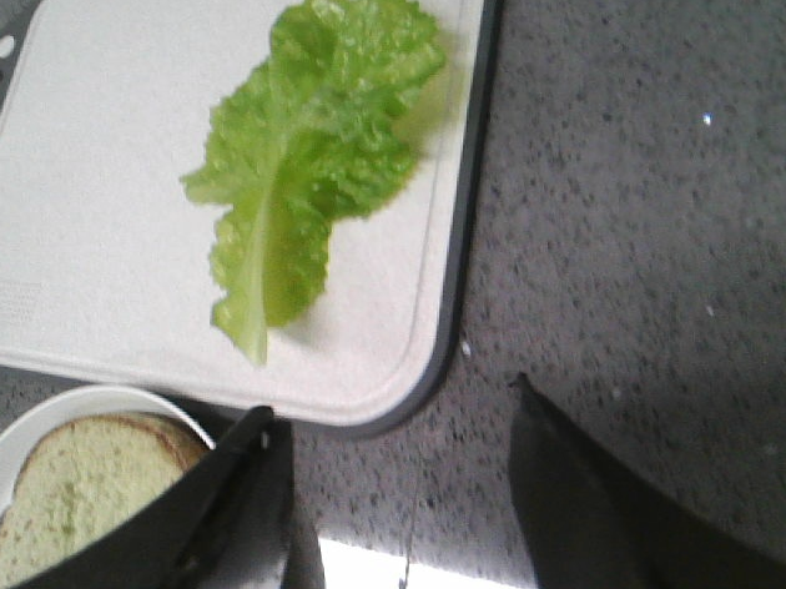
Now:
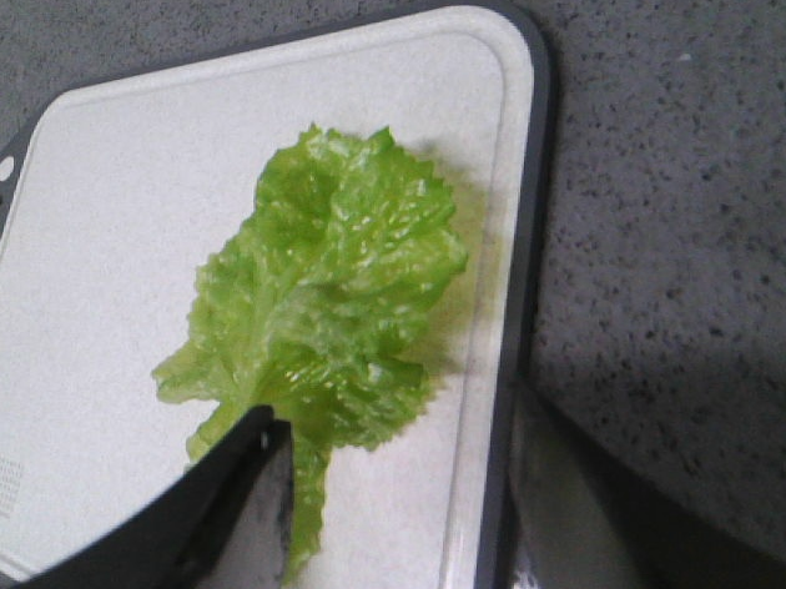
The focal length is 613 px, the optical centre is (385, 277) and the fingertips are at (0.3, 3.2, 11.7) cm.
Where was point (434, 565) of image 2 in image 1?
[413, 284]
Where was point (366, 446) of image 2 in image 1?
[361, 215]
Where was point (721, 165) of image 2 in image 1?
[614, 14]
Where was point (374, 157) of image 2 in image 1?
out of view
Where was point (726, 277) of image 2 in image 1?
[615, 83]
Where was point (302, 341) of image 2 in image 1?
[319, 126]
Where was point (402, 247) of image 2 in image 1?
[394, 60]
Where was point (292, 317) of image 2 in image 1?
[311, 110]
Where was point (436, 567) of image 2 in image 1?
[414, 284]
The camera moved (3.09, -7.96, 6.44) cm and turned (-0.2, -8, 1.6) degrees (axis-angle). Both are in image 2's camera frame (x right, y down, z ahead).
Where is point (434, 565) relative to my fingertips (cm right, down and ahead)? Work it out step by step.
Match in image 1: (413, 284)
Lens distortion: small
Corrected for the turn = (413, 284) rotated by (0.2, 8, -1.6) degrees = (500, 280)
Shift in y = 280 - 565 = -285 px
Pixels from centre = 280 - 277 = 3 px
Depth = (focal length * move down - pixels from centre * move ahead) / shift = (613 * (-7.96) - 3 * 6.44) / (-285) = (-4879.48 - 19.32) / (-285) = -4898.8 / (-285) = 17.2 cm
Right of the camera = (x - centre x) * depth / focal length = (434 - 385) * 17.2 / 613 = 1.4 cm
Down from the camera = (y - centre y) * depth / focal length = (565 - 277) * 17.2 / 613 = 8.1 cm
From the fingertips = (right, down, depth) - fingertips = (1.4, 8.1, 17.2) - (0.3, 3.2, 11.7) = (1.1, 4.9, 5.5) cm
Between the fingers? no
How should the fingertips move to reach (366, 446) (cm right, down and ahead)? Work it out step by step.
Match in image 1: (361, 215)
Lens distortion: small
Corrected for the turn = (361, 215) rotated by (0.2, 8, -1.6) degrees = (445, 212)
Shift in y = 212 - 446 = -234 px
Pixels from centre = 212 - 277 = -65 px
Depth = (focal length * move down - pixels from centre * move ahead) / shift = (613 * (-7.96) - (-65) * 6.44) / (-234) = (-4879.48 - (-418.6)) / (-234) = -4460.88 / (-234) = 19.1 cm
Right of the camera = (x - centre x) * depth / focal length = (366 - 385) * 19.1 / 613 = -0.6 cm
Down from the camera = (y - centre y) * depth / focal length = (446 - 277) * 19.1 / 613 = 5.3 cm
From the fingertips = (right, down, depth) - fingertips = (-0.6, 5.3, 19.1) - (0.3, 3.2, 11.7) = (-0.9, 2.1, 7.4) cm
Between the fingers? no
